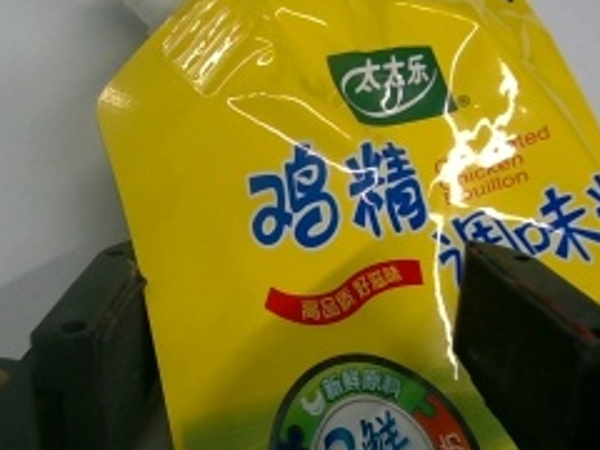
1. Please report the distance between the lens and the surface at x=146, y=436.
0.096 m
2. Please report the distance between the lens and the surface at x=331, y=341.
0.106 m
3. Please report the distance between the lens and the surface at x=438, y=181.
0.135 m
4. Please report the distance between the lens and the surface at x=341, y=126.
0.125 m
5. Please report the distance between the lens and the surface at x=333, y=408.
0.100 m
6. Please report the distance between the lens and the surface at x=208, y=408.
0.088 m
